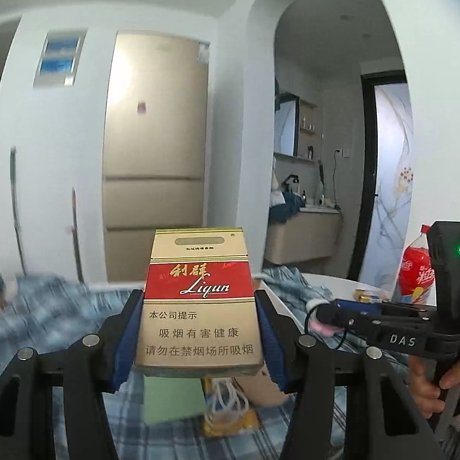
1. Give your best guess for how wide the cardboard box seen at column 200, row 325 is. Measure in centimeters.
5.3 centimeters
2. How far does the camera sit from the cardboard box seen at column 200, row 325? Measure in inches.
4.0 inches
